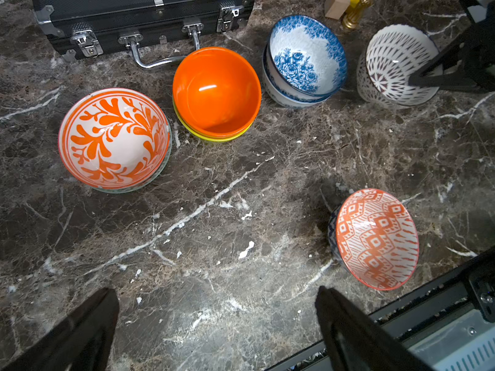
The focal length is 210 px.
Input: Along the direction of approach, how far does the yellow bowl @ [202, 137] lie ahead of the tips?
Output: 7.5in
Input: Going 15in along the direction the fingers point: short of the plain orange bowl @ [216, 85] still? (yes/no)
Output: no
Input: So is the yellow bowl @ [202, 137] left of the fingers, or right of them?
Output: left
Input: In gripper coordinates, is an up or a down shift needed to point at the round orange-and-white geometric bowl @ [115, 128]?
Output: up
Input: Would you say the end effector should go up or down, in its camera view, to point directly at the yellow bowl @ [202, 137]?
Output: up
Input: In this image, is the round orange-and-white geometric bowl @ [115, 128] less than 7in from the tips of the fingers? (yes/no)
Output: no
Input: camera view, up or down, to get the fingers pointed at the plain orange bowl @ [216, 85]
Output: up
